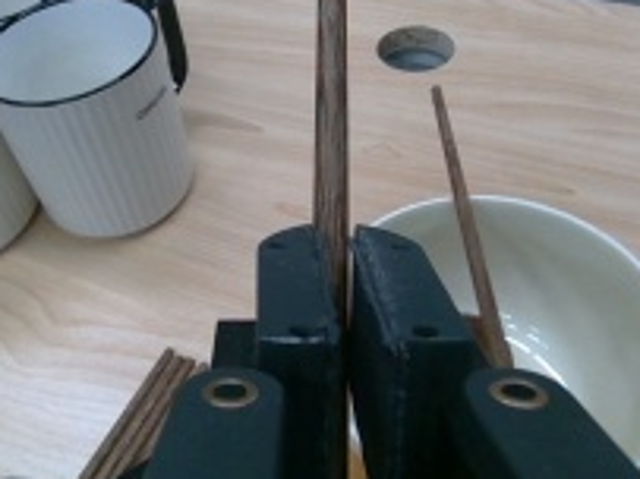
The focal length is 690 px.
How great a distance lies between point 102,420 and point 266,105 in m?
0.21

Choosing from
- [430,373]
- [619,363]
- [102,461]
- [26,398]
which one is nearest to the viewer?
[430,373]

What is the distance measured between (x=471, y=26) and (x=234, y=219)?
216mm

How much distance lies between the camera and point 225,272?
34.0 cm

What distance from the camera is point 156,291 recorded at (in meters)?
0.34

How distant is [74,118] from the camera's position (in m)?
0.29

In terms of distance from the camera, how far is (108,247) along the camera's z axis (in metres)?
0.35

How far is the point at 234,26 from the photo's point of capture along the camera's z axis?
0.48 m

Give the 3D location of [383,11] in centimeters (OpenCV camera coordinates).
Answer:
(4.3, -15.8, 47.7)

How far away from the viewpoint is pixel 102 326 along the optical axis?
1.061 ft

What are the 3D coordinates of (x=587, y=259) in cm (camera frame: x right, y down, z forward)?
(9.9, 0.8, 26.0)

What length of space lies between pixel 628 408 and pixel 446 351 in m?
0.19

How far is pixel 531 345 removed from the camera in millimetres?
284

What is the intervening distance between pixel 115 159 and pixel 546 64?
0.884 feet

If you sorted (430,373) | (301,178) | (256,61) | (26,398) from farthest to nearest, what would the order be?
(256,61)
(301,178)
(26,398)
(430,373)

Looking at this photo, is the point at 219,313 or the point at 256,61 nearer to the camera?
the point at 219,313

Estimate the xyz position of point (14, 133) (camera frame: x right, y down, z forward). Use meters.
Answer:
(-0.139, -0.048, 0.301)

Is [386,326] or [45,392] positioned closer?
[386,326]

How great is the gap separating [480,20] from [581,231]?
249 mm

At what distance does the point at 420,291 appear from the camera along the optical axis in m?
0.09

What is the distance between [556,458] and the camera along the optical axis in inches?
2.43

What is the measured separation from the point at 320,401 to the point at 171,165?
0.925 feet

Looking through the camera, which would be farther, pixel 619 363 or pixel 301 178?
pixel 301 178
